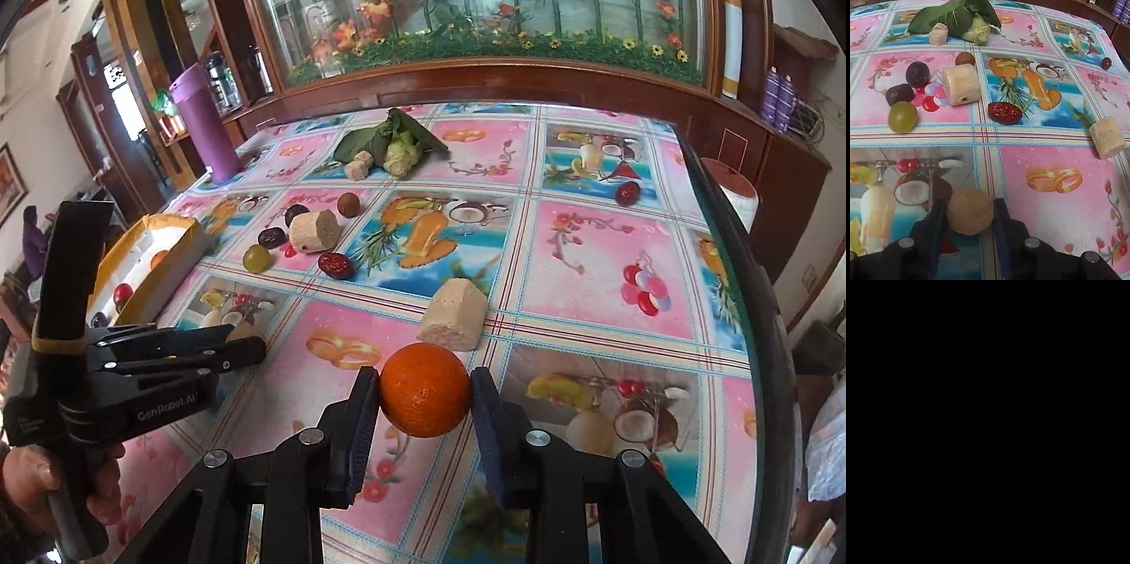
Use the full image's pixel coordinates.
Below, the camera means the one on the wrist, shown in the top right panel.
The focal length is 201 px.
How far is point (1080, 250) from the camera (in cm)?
11.8
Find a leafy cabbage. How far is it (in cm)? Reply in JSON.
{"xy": [968, 19], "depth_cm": 22.1}
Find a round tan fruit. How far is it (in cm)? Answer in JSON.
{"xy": [970, 211], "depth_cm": 11.0}
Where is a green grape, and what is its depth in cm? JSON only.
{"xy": [903, 116], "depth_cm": 14.7}
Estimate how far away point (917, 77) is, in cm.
17.8
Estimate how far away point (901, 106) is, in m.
0.147
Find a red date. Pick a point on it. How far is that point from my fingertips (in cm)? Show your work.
Where the fingertips would meet: pixel (967, 205), depth ~ 13.1 cm
Red date: pixel (1004, 113), depth ~ 16.3 cm
Ahead = object depth - fingertip depth = 16.3 - 13.1 = 3.2 cm
Right of the fingertips ~ 3.1 cm
Down from the fingertips ~ -6.8 cm
Distance = sqrt(ahead**2 + right**2 + down**2) = sqrt(3.2**2 + 3.1**2 + (-6.8)**2) = 8.1 cm
